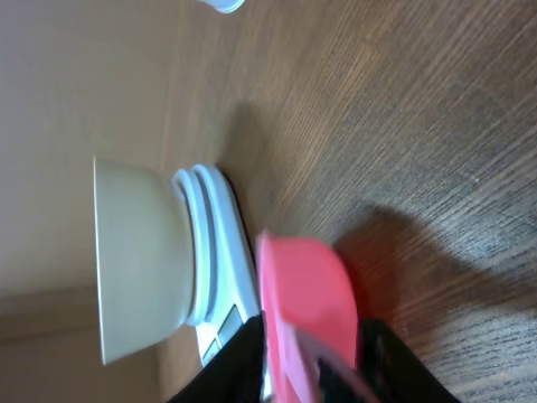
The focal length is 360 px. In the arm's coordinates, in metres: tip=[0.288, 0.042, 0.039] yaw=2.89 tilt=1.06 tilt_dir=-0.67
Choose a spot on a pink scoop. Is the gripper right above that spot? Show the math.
Pink scoop: at (307, 272)
Going straight down, the gripper lands at: (316, 334)
Error right in the picture: about -0.042 m
Error up in the picture: about 0.004 m
Picture right, in the arm's axes = (cos(yaw), sin(yaw)) = (cos(2.89), sin(2.89)) = (-0.969, 0.249)
Picture up, in the arm's axes = (-sin(yaw), cos(yaw)) = (-0.249, -0.969)
Move = error right * picture right + error up * picture up = -0.042 * (-0.969, 0.249) + 0.004 * (-0.249, -0.969) = (0.040, -0.014) m
New position = tip + move = (0.288, 0.042) + (0.040, -0.014) = (0.328, 0.028) m
Distance to move = sqrt(0.040^2 + (-0.014)^2) = 0.042 m
Lined up (within 0.02 m)? 0.042 >= 0.02, so no
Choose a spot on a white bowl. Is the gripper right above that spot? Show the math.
White bowl: at (145, 258)
Going straight down, the gripper lands at: (316, 334)
Error right in the picture: about -0.191 m
Error up in the picture: about -0.015 m (as if seen from straight overhead; perspective puts the point's pixel above the landing spot)
Picture right, in the arm's axes = (cos(yaw), sin(yaw)) = (cos(2.89), sin(2.89)) = (-0.969, 0.249)
Picture up, in the arm's axes = (-sin(yaw), cos(yaw)) = (-0.249, -0.969)
Move = error right * picture right + error up * picture up = -0.191 * (-0.969, 0.249) + (-0.015) * (-0.249, -0.969) = (0.189, -0.033) m
New position = tip + move = (0.288, 0.042) + (0.189, -0.033) = (0.477, 0.009) m
Distance to move = sqrt(0.189^2 + (-0.033)^2) = 0.192 m
Lined up (within 0.02 m)? 0.192 >= 0.02, so no
